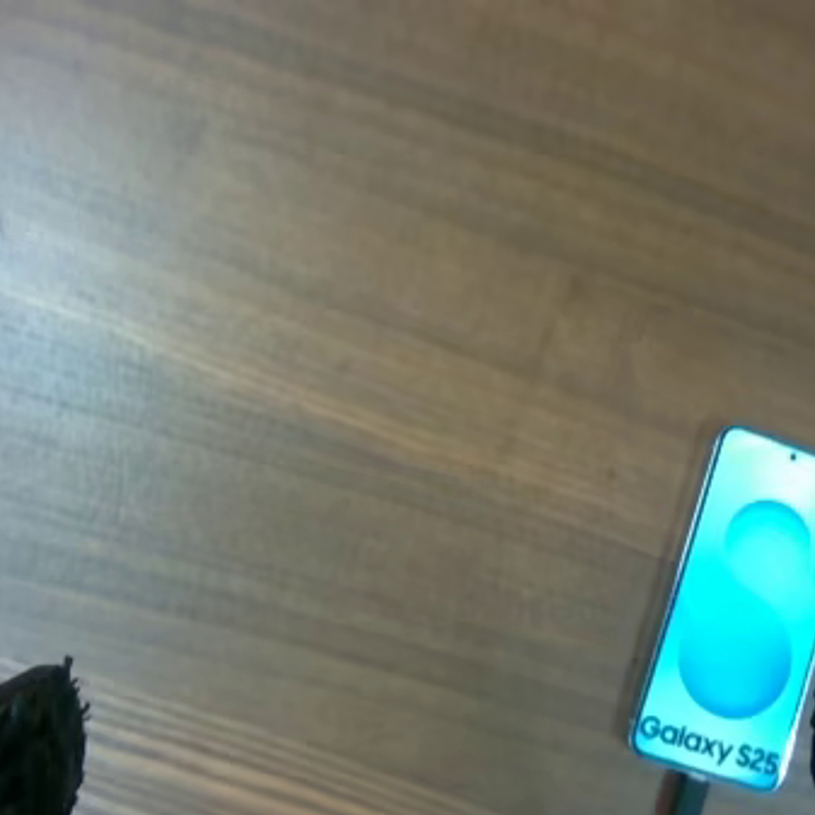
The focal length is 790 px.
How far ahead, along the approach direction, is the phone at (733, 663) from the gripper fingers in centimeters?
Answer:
I'd say 18.6cm.
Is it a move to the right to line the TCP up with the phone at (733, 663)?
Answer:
yep
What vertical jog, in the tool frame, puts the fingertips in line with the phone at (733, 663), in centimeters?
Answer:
You'd move 16.0cm down.
